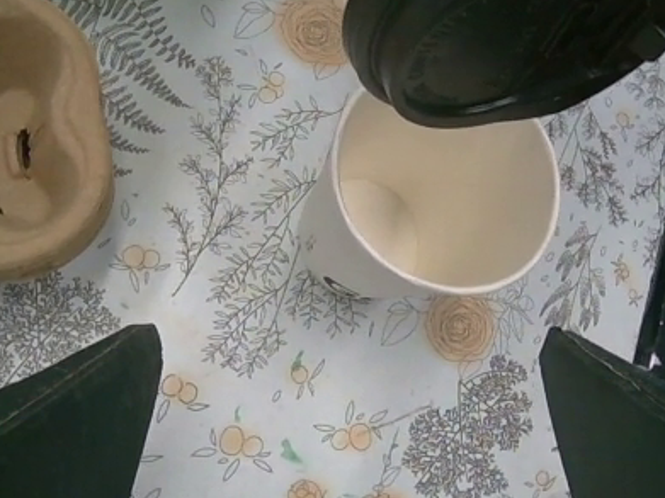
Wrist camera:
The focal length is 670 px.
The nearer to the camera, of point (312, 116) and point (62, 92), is point (62, 92).
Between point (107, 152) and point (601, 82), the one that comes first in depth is point (601, 82).
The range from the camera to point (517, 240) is 25 centimeters.
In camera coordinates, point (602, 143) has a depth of 40 centimeters.
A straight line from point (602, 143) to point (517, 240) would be 18 centimeters long.
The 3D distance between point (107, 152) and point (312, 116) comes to 13 centimeters.
